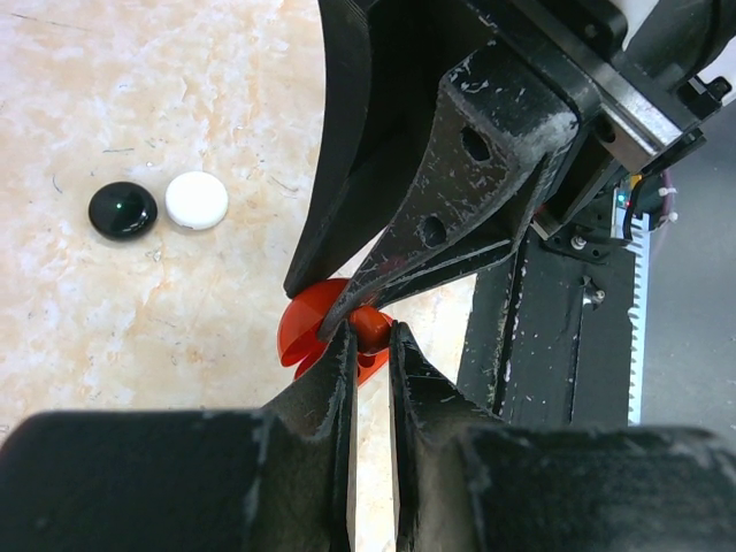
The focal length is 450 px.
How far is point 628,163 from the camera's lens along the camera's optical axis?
0.080m

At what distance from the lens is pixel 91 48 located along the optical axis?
0.403 meters

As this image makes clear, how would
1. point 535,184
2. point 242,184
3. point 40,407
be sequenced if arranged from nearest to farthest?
point 535,184 < point 40,407 < point 242,184

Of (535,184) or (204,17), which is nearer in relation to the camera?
(535,184)

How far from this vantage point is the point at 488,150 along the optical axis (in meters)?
0.080

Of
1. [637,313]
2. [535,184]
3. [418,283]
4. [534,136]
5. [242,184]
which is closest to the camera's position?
[534,136]

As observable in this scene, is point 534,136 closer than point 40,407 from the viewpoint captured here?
Yes

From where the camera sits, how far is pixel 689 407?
1.321 feet

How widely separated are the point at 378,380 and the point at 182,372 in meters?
0.151

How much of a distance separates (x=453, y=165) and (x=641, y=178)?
0.480 meters

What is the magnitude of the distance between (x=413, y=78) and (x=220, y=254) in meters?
0.295

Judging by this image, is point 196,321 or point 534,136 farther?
point 196,321

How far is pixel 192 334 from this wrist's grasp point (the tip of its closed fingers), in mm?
244

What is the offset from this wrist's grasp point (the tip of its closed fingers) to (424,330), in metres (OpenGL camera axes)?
(0.042, -0.027, -0.234)

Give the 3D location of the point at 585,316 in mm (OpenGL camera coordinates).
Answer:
(194, -37, -410)

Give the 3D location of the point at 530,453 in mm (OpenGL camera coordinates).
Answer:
(12, -13, -33)

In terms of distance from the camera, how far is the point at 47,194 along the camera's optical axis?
0.357m

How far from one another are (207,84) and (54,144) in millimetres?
138

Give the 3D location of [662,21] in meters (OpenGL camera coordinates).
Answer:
(0.060, 0.053, -0.092)

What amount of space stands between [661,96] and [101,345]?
368 millimetres

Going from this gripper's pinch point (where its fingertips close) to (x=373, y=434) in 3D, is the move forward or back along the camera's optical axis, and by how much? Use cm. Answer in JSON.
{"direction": "forward", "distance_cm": 20.1}

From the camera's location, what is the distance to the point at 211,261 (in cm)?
36.6

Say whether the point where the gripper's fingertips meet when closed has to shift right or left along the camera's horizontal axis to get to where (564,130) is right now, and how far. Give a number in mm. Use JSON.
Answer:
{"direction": "right", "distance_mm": 30}

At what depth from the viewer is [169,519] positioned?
31mm

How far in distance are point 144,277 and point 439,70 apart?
1.044 ft

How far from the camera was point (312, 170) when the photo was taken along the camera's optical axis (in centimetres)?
40.8

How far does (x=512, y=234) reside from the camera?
138 millimetres
